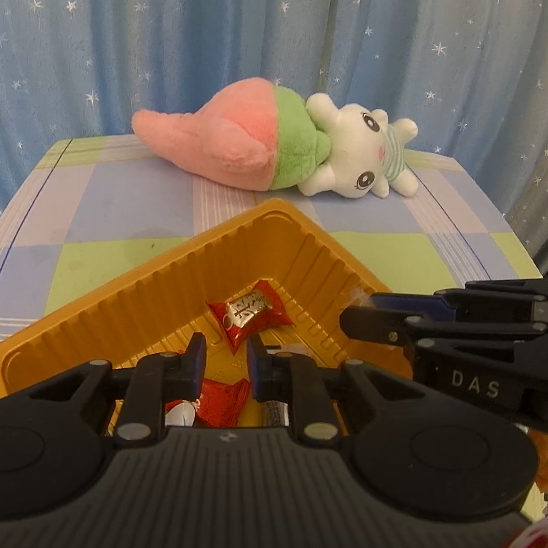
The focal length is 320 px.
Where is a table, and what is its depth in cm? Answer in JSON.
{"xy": [99, 206], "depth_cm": 37.0}
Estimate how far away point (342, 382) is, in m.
0.090
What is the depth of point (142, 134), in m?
0.395
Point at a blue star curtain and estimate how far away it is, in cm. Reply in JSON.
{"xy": [22, 69], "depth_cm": 41.4}
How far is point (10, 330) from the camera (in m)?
0.251
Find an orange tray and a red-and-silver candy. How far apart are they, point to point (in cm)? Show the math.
Orange tray: pixel (159, 287), depth ~ 23.0 cm
Red-and-silver candy: pixel (250, 314), depth ~ 24.3 cm
Difference across the image ~ 7.0 cm
Depth difference = 24.3 - 23.0 = 1.3 cm
Total distance = sqrt(difference across the image**2 + depth difference**2) = sqrt(7.0**2 + 1.3**2) = 7.1 cm
